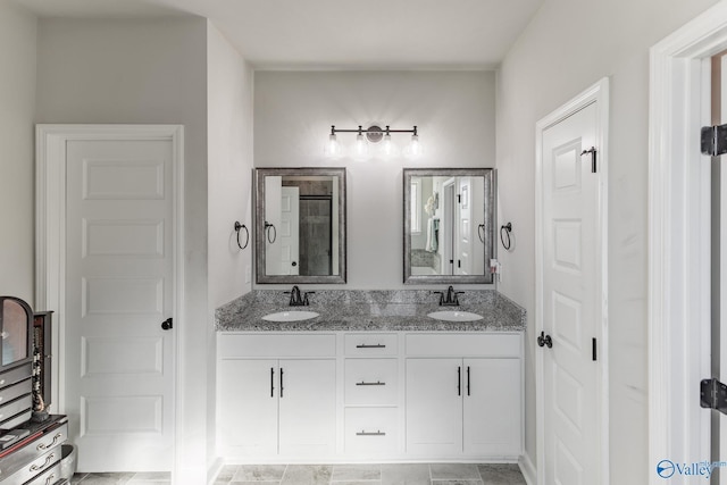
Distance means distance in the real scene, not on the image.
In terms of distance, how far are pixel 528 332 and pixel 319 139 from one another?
1968 millimetres

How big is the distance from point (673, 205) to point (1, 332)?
2568mm

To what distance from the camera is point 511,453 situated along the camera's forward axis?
8.39 feet

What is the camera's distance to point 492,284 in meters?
3.15

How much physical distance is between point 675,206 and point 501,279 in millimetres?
1846

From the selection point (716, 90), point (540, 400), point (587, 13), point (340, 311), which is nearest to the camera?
point (716, 90)

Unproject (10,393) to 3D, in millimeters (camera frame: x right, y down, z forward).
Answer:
(-1563, 669, 1858)

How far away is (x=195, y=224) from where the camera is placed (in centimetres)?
238

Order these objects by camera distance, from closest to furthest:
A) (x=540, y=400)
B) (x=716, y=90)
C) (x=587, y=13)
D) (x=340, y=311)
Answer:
(x=716, y=90)
(x=587, y=13)
(x=540, y=400)
(x=340, y=311)

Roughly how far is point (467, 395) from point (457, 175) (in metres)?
1.56

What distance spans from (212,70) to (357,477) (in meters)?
2.51

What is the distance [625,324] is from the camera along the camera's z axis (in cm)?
145

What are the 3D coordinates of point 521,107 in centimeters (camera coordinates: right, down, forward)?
(96, -82, 254)

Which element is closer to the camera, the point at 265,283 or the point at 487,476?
the point at 487,476

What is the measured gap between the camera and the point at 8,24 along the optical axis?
2203 millimetres

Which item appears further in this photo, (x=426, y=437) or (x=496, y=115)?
(x=496, y=115)

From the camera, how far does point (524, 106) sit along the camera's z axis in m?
2.50

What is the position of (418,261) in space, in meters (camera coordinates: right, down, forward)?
(0.42, 0.15, 3.16)

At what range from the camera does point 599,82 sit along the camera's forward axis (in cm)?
158

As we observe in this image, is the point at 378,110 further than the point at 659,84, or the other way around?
the point at 378,110

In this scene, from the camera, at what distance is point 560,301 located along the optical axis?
6.58 feet

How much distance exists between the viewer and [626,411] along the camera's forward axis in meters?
1.46

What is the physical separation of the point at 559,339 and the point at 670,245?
36.5 inches
